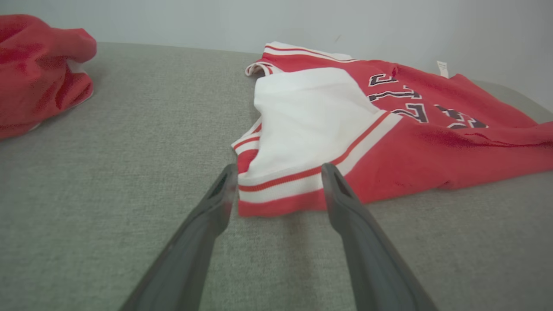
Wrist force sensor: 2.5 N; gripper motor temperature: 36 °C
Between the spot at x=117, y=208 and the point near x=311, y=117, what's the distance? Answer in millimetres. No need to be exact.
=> around 141 millimetres
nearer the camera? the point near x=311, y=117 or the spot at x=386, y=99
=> the point near x=311, y=117
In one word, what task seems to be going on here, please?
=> Folding
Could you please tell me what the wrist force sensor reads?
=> 2.5 N
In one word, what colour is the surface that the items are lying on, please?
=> Grey
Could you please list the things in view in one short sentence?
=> A red and white garment with dark lettering, another piece of red fabric, and two dark gripper fingers are in view.
